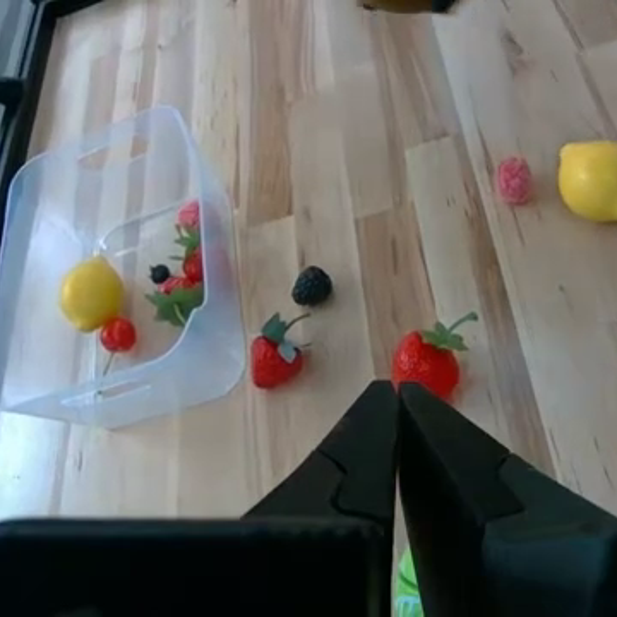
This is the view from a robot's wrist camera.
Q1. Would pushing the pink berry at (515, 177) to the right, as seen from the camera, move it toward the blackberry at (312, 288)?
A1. No.

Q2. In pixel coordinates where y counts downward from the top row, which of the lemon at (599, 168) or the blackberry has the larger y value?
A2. The blackberry.

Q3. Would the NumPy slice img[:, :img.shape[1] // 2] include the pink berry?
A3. No.

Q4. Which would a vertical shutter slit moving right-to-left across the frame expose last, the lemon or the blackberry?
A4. The blackberry.

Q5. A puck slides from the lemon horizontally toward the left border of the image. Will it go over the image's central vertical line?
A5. Yes.

